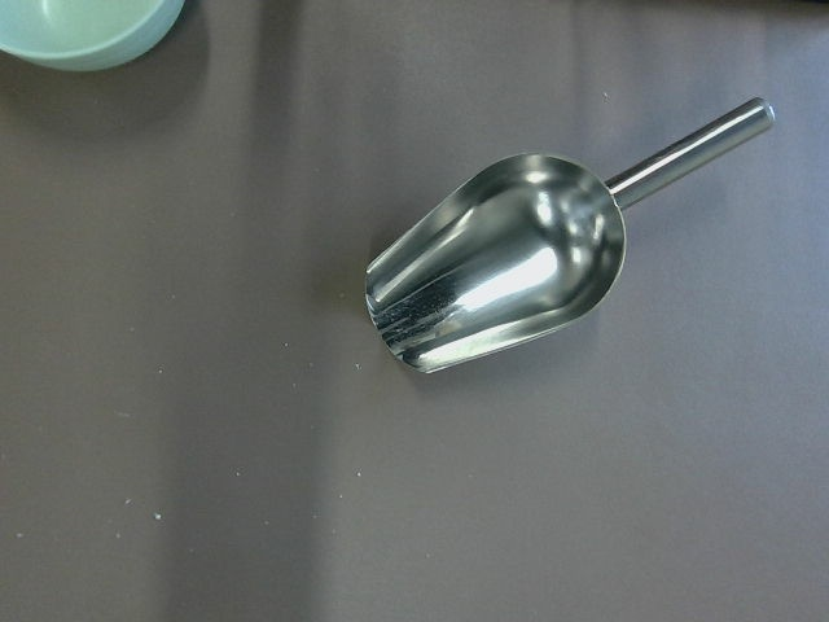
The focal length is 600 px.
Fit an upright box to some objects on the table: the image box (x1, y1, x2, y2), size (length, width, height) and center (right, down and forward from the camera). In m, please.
- metal scoop: [367, 98, 775, 372]; [0.229, 0.093, 0.058]; [0.082, -0.046, 0.334] m

